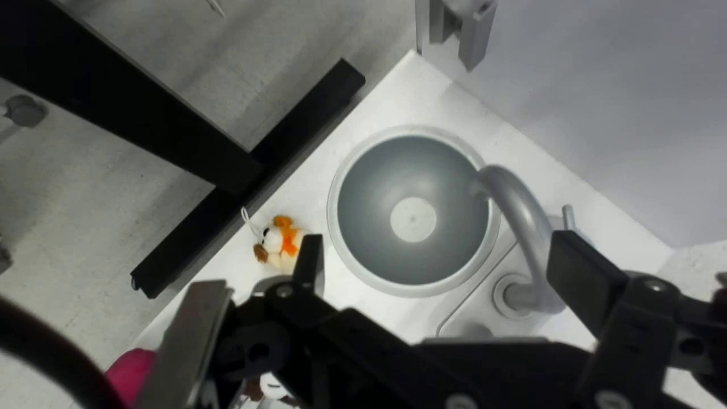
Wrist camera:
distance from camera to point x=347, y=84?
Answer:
84.5 centimeters
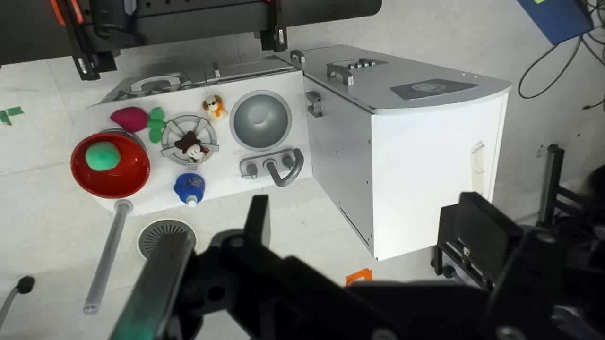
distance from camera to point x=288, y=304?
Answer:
8.5 centimeters
